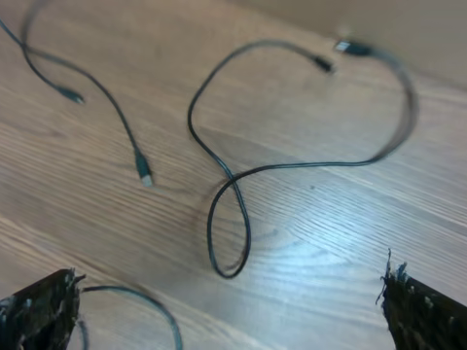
Query: What move in the plane perpendicular to the gripper's axis makes the tool tip face the dark curve at pixel <354, 49> head-on?
Result: Translate 157 millimetres to the right and 40 millimetres up.
Query: How far to go forward till I'm level with the dark curve at pixel <354, 49>?
Result: 369 millimetres in the pointing direction.
